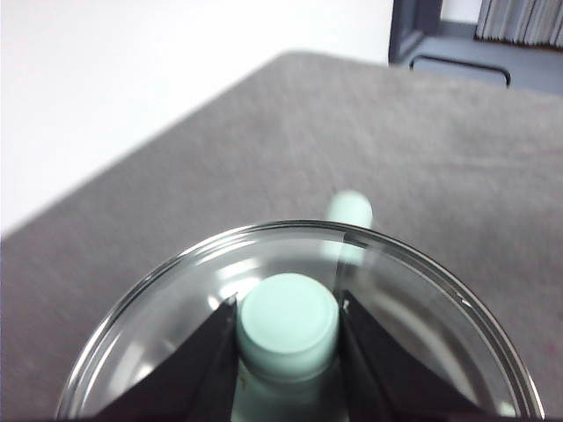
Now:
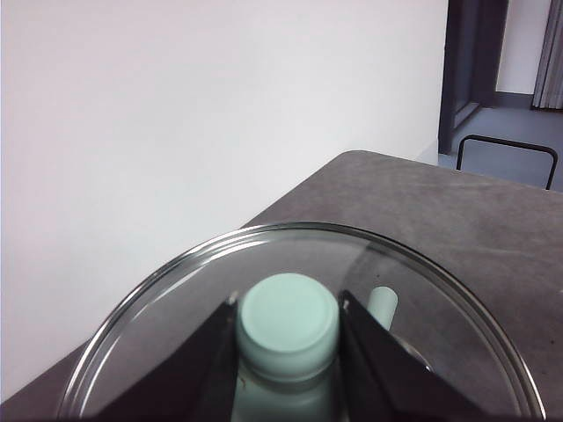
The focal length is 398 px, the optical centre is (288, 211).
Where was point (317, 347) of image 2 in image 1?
moved
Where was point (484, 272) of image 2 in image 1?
[466, 188]
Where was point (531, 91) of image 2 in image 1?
[475, 19]
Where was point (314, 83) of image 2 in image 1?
out of view
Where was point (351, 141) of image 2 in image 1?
[291, 38]
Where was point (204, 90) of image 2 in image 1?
out of view
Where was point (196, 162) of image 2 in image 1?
[52, 28]
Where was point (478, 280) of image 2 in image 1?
[460, 197]
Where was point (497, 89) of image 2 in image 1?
[442, 16]
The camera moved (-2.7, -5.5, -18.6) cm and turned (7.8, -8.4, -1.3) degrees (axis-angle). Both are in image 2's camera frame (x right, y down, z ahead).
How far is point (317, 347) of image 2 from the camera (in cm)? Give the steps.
In image 1: it moved, so can't triangulate
Depth by eye ≈ 10.1 cm
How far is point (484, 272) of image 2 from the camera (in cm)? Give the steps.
In image 1: (466, 188)
Lens distortion: small
Without the rotation = (466, 188) rotated by (-7.8, 8.4, 1.3) degrees = (542, 248)
Disparity in x = 542 - 484 = 58 px
Pixels from centre = 542 - 288 = 254 px
Depth = (focal length × move right - pixels from centre × move ahead) / disparity = (398 × (-2.7) - 254 × (-18.6)) / 58 = (-1074.6 - (-4724.4)) / 58 = 3649.8 / 58 = 62.9 cm
